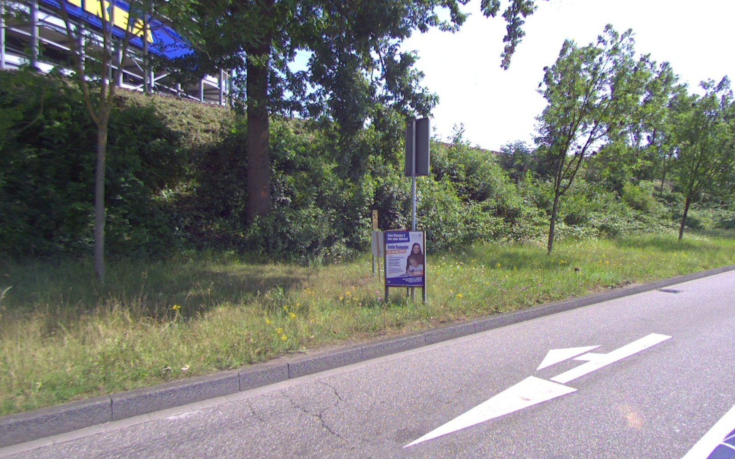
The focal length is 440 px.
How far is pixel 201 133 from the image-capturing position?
17.8m

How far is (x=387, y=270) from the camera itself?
23.5 ft

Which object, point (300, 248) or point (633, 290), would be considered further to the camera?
point (300, 248)

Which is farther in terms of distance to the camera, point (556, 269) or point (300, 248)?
point (300, 248)

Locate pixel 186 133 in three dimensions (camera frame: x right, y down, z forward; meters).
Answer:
(-6.96, -3.56, 17.20)

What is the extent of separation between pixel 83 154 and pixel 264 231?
4751mm

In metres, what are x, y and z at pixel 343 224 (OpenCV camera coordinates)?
(-0.77, -0.15, 13.99)

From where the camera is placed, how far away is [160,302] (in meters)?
6.40

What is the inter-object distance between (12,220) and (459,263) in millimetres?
9886

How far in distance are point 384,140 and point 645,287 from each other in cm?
687

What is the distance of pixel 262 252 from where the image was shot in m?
11.6

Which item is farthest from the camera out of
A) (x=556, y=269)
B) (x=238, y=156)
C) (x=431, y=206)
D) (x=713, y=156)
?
(x=713, y=156)

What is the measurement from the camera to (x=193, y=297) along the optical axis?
7.20 meters

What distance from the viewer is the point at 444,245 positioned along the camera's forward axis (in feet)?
49.5

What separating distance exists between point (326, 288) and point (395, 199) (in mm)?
7539

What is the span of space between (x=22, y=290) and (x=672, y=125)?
45105 millimetres

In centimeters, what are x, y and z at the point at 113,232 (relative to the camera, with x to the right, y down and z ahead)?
(-541, 6, 959)

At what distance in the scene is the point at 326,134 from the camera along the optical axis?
347 inches

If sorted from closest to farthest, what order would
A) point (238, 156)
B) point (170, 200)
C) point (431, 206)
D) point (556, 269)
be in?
point (556, 269)
point (170, 200)
point (238, 156)
point (431, 206)

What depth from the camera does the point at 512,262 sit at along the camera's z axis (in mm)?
12913

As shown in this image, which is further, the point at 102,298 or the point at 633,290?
the point at 633,290

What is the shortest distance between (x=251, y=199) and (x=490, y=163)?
539 inches

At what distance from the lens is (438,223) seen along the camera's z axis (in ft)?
50.7
